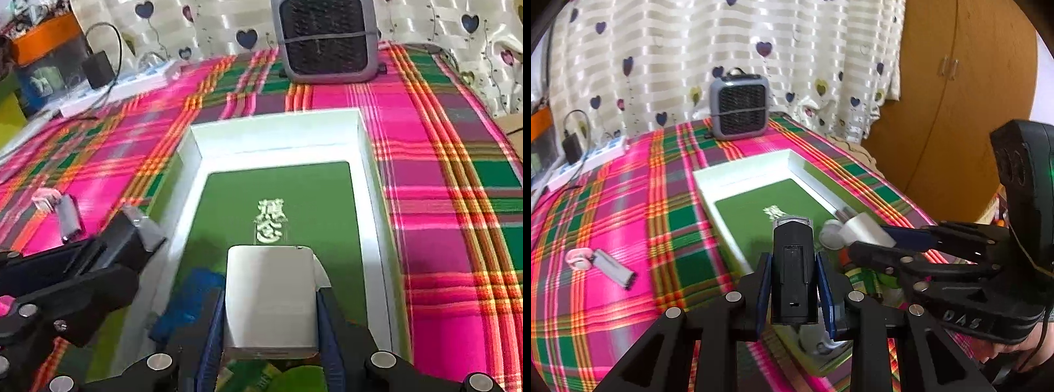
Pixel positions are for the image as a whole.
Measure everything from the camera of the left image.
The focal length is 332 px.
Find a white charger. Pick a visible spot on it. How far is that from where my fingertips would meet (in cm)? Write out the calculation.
Where the fingertips would meet: pixel (270, 305), depth ≈ 12.9 cm
White charger: pixel (272, 301), depth ≈ 11.2 cm
Ahead = object depth - fingertip depth = 11.2 - 12.9 = -1.7 cm
Right of the fingertips ≈ 0.1 cm
Down from the fingertips ≈ -0.7 cm
Total distance = √(ahead² + right² + down²) = √((-1.7)² + 0.1² + (-0.7)²) = 1.8 cm
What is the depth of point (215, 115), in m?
0.375
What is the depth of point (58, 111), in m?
0.608
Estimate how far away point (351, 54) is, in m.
0.337
